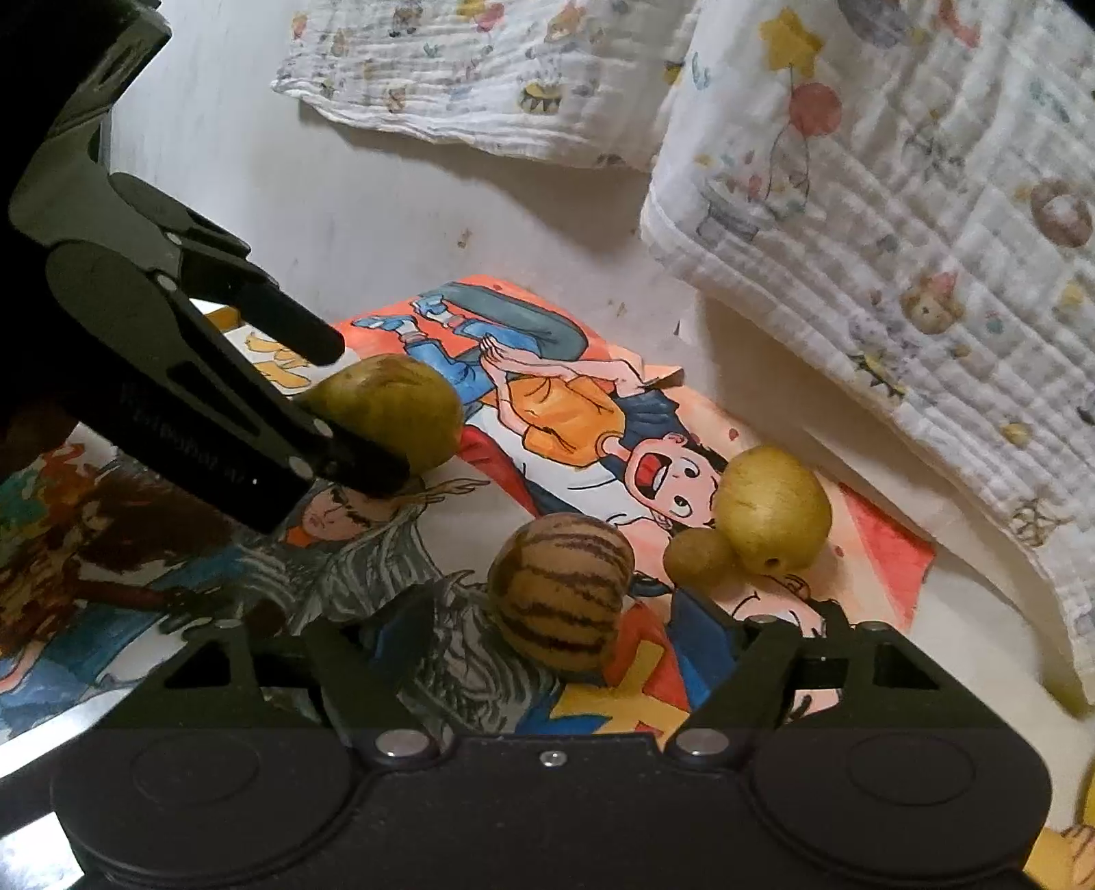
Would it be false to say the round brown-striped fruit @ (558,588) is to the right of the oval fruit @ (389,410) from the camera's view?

No.

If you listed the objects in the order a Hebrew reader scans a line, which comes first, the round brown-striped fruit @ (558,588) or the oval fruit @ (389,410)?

The round brown-striped fruit.

